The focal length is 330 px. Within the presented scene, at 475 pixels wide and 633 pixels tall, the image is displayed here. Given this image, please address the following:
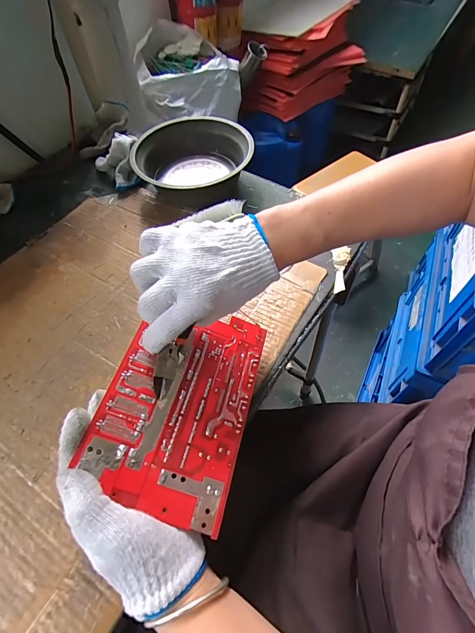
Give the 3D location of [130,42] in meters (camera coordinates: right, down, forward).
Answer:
(-0.336, -0.863, 1.015)

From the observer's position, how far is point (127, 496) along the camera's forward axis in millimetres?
266

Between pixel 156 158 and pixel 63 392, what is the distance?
0.400 meters

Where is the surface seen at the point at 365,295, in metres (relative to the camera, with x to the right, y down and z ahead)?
(0.530, -0.087, 1.355)

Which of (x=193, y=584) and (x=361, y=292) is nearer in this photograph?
(x=193, y=584)

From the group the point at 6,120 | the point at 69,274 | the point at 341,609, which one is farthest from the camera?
the point at 6,120

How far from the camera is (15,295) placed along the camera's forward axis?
45.2 cm

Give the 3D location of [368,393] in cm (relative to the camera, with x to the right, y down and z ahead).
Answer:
(42.3, 24.7, 107.2)

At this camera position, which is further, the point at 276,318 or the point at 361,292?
the point at 361,292

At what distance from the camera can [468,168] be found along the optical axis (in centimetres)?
27.0

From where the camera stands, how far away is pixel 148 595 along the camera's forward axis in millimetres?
238

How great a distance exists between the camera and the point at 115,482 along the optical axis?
0.877 feet

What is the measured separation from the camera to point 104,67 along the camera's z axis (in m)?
0.719

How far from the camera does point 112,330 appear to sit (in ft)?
1.370

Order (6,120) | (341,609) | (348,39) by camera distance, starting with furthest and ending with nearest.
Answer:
(348,39), (6,120), (341,609)

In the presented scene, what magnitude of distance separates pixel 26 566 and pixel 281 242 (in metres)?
0.351

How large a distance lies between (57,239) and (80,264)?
0.072 meters

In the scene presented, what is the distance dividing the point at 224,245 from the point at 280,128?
1.364m

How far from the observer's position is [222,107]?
93.8cm

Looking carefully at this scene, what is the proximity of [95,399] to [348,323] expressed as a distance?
44.52 inches

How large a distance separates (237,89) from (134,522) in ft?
3.597

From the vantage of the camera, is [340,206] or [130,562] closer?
[130,562]

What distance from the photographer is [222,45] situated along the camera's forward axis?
1120 mm
